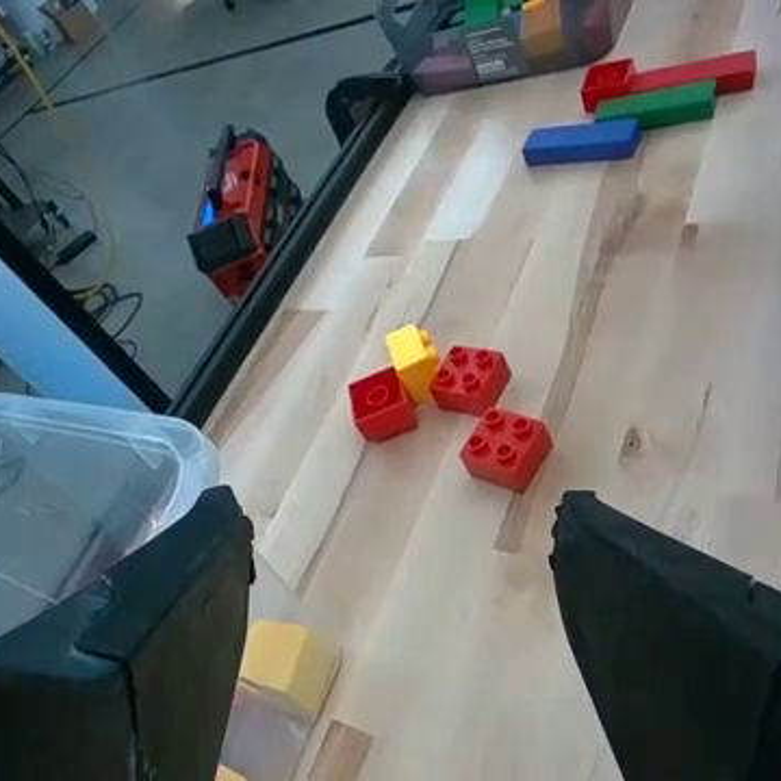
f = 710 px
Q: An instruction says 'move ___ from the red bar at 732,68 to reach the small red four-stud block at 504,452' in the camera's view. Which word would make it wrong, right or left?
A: right
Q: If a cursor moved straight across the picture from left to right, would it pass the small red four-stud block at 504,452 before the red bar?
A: yes
